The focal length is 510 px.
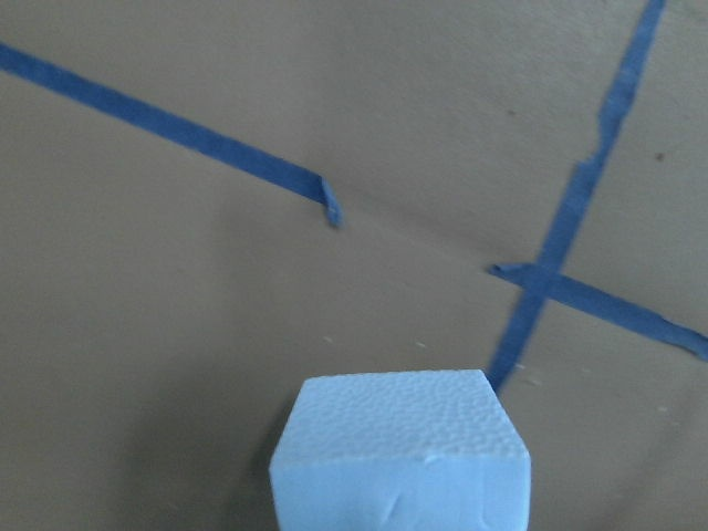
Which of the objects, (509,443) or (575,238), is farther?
(575,238)

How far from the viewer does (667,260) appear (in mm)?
186

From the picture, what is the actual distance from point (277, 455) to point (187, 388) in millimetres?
108

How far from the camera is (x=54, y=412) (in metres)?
0.21

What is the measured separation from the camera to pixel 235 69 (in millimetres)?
193

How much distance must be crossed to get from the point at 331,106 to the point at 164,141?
0.07m

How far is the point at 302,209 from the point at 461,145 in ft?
0.21

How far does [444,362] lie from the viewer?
0.20 metres

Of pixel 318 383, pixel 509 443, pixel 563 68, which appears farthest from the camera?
pixel 563 68

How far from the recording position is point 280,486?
0.345 ft

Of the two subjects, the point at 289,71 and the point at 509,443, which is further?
the point at 289,71

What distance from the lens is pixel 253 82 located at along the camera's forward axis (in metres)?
0.19

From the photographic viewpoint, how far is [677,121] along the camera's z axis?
18.2cm

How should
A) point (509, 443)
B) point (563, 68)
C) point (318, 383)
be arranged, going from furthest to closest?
point (563, 68) > point (318, 383) > point (509, 443)

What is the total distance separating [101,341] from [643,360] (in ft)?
0.69

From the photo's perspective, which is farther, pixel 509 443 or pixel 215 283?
pixel 215 283

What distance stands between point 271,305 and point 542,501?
0.13m

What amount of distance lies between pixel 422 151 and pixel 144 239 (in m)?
0.11

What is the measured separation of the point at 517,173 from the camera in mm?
188

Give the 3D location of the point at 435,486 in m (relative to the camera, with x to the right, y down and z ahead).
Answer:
(0.016, 0.045, 0.104)

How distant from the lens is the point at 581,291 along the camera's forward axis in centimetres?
19.0

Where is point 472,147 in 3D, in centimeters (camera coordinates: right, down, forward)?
(4.3, -4.3, 18.8)

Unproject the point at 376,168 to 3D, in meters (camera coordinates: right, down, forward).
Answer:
(0.008, -0.036, 0.192)
